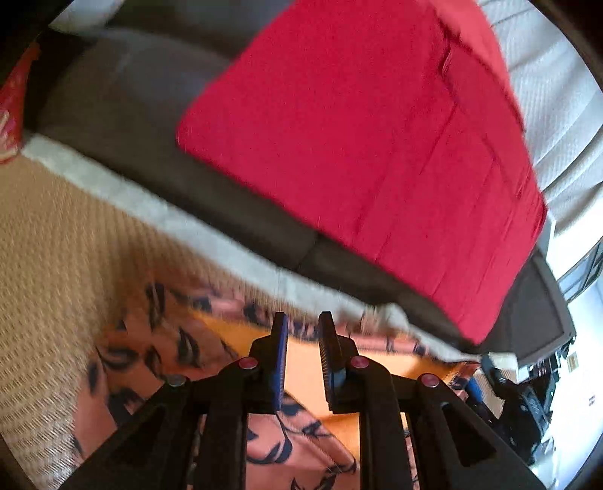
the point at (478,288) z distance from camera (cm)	44.1
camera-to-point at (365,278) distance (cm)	34.1
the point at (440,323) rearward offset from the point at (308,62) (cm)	21.9
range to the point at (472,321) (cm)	47.9
